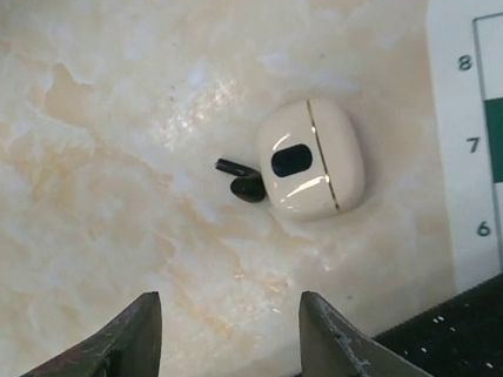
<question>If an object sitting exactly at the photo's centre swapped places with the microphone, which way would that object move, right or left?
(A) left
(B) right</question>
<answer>(B)</answer>
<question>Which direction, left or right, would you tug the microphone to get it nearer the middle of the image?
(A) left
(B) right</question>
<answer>(A)</answer>
